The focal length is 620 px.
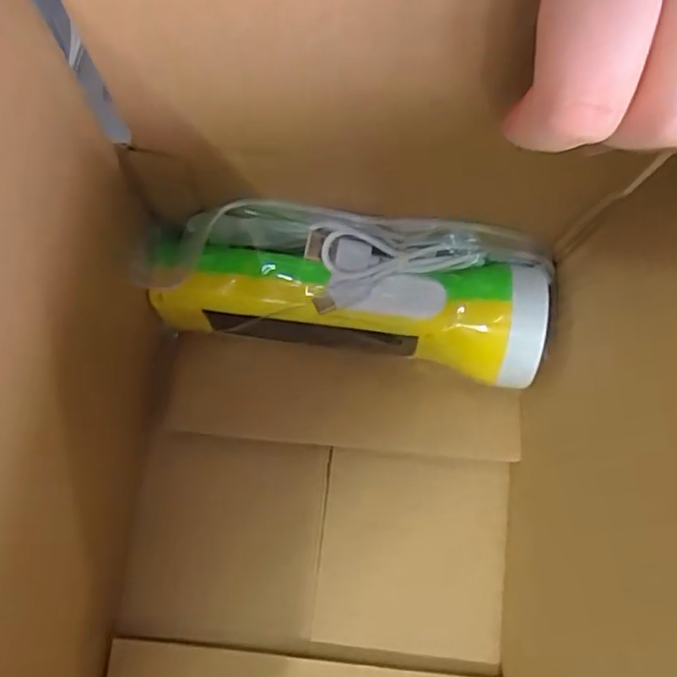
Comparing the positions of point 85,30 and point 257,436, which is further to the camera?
point 257,436

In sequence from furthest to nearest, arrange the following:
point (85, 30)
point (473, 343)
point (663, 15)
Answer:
1. point (473, 343)
2. point (85, 30)
3. point (663, 15)

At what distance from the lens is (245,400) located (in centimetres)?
29.5

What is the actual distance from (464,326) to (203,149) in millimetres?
122

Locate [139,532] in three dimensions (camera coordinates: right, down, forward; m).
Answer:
(-0.088, 0.086, 0.272)

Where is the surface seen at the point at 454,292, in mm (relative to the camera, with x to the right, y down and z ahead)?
(48, -19, 253)

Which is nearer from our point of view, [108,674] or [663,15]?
[663,15]

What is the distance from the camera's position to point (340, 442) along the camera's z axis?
29.3cm

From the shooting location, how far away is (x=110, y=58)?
161mm

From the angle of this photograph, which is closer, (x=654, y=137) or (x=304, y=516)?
(x=654, y=137)

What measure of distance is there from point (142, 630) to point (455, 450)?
15.8 cm

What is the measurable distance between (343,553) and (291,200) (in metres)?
0.159

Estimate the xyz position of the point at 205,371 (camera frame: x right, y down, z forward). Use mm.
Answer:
(-63, 16, 293)

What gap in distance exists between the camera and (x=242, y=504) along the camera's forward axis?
0.287m

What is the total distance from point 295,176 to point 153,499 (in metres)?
0.159

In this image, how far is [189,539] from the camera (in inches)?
10.94

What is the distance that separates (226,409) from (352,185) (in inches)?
5.17

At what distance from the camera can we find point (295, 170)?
0.687 ft

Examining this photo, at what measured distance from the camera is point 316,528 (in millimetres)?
285

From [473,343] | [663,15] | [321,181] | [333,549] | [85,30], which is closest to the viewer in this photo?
[663,15]

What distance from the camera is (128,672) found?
258mm

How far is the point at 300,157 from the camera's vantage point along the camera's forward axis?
0.663 feet

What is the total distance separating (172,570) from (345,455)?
9.2 cm
